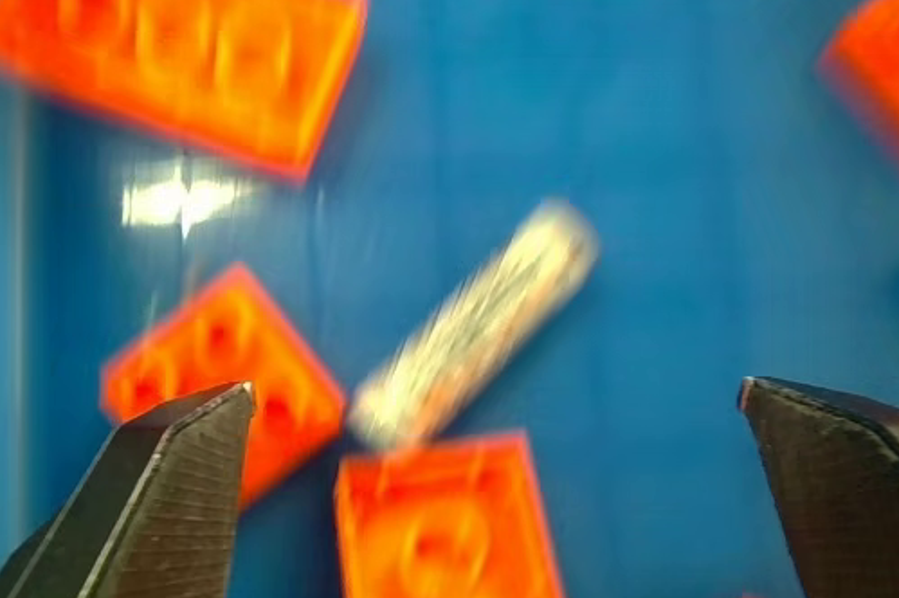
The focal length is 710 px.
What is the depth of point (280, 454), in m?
0.118
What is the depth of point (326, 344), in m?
0.128
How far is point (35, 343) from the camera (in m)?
0.123
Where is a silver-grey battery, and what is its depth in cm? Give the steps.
Pixel: (471, 337)
Edge pixels: (365, 442), (586, 221)
Size in pixels = sqrt((586 - 365)^2 + (442 - 221)^2) = 313 px
Real size ≈ 6.0 cm
Distance from the camera = focal length * real size / size in pixels = 710 * 6.0 / 313 = 13.6 cm
